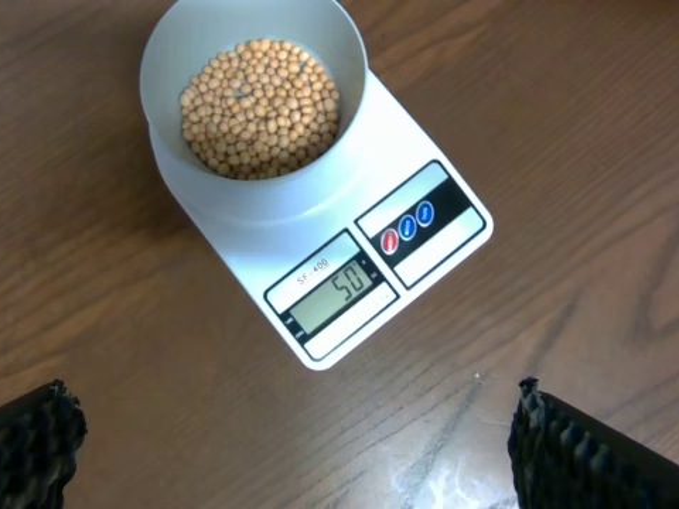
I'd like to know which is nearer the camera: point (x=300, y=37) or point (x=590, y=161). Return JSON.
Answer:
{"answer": "point (x=300, y=37)"}
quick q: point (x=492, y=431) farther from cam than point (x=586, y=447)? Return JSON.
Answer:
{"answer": true}
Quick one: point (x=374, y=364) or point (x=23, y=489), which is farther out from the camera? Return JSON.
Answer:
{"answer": "point (x=374, y=364)"}
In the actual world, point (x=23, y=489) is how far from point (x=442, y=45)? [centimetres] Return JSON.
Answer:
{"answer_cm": 34.6}
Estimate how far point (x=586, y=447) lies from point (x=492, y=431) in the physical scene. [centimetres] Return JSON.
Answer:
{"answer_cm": 23.8}
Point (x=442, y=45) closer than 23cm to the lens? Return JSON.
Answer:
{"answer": false}
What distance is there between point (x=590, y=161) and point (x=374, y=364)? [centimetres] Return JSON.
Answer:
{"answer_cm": 20.2}
